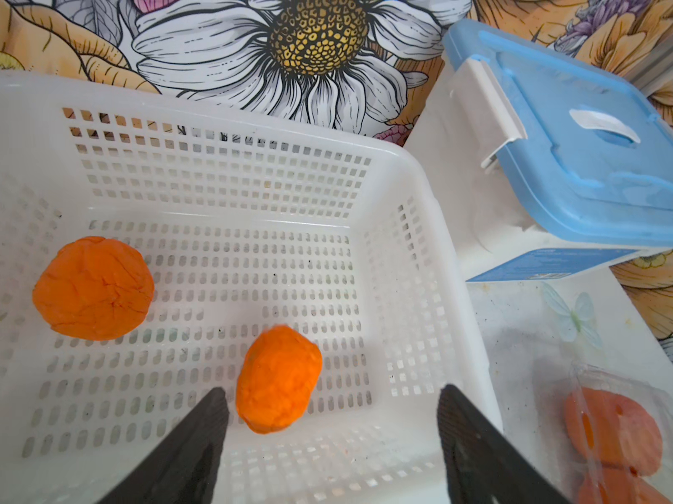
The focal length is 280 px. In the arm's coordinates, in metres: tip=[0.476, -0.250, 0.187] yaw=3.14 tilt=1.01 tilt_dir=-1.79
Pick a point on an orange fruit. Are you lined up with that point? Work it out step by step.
Orange fruit: pixel (613, 431)
Where the gripper would land if lowered vertically: (281, 407)
Gap right in the image ~ 0.334 m
Gap up in the image ~ -0.022 m
Image right, in the arm's axes = (cos(yaw), sin(yaw)) = (cos(3.14), sin(3.14)) = (-1.000, 0.002)
Image up, in the arm's axes = (-sin(yaw), cos(yaw)) = (-0.002, -1.000)
Move = gap right * image right + gap up * image up = 0.334 * (-1.000, 0.002) + (-0.022) * (-0.002, -1.000) = (-0.334, 0.023) m
Target = tip + move = (0.476, -0.250) + (-0.334, 0.023) = (0.142, -0.227) m
Length of the move = sqrt((-0.334)**2 + 0.023**2) = 0.335 m
Lined up (within 0.02 m)? 0.335 >= 0.02, so no
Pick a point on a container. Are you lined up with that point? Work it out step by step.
Container: pixel (570, 186)
Where the gripper would land if lowered vertically: (281, 407)
Gap right in the image ~ 0.192 m
Gap up in the image ~ 0.138 m
Image right, in the arm's axes = (cos(yaw), sin(yaw)) = (cos(3.14), sin(3.14)) = (-1.000, 0.002)
Image up, in the arm's axes = (-sin(yaw), cos(yaw)) = (-0.002, -1.000)
Move = gap right * image right + gap up * image up = 0.192 * (-1.000, 0.002) + 0.138 * (-0.002, -1.000) = (-0.192, -0.138) m
Target = tip + move = (0.476, -0.250) + (-0.192, -0.138) = (0.284, -0.388) m
Length of the move = sqrt((-0.192)**2 + (-0.138)**2) = 0.236 m
Lined up (within 0.02 m)? 0.236 >= 0.02, so no
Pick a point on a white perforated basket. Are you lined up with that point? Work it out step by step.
White perforated basket: pixel (282, 221)
Where the gripper would land if lowered vertically: (281, 407)
Gap right in the image ~ -0.005 m
Gap up in the image ~ 0.176 m
Image right, in the arm's axes = (cos(yaw), sin(yaw)) = (cos(3.14), sin(3.14)) = (-1.000, 0.002)
Image up, in the arm's axes = (-sin(yaw), cos(yaw)) = (-0.002, -1.000)
Move = gap right * image right + gap up * image up = -0.005 * (-1.000, 0.002) + 0.176 * (-0.002, -1.000) = (0.005, -0.176) m
Target = tip + move = (0.476, -0.250) + (0.005, -0.176) = (0.481, -0.426) m
Length of the move = sqrt(0.005**2 + (-0.176)**2) = 0.176 m
Lined up (within 0.02 m)? 0.176 >= 0.02, so no
